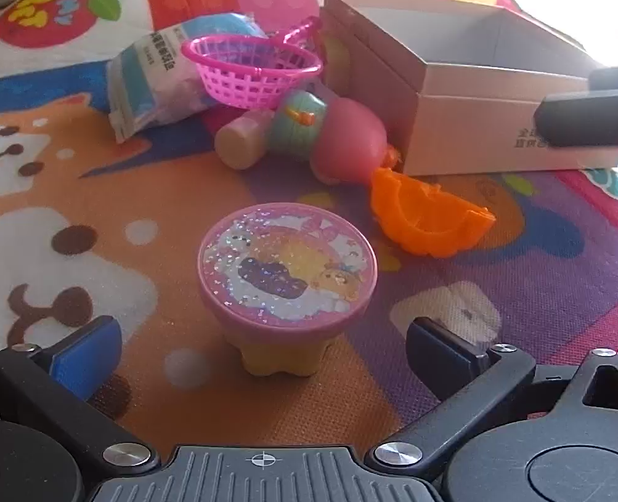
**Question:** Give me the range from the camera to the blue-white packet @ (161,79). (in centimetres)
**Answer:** about 25.6 centimetres

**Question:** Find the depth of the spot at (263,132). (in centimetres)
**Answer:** about 23.9 centimetres

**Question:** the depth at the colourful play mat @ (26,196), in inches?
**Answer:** about 8.5 inches

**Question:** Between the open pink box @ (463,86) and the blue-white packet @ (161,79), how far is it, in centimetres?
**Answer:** about 17.6 centimetres

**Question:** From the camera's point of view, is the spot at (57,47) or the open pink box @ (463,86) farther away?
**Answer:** the spot at (57,47)

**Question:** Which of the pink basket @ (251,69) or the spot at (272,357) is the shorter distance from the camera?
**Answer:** the spot at (272,357)

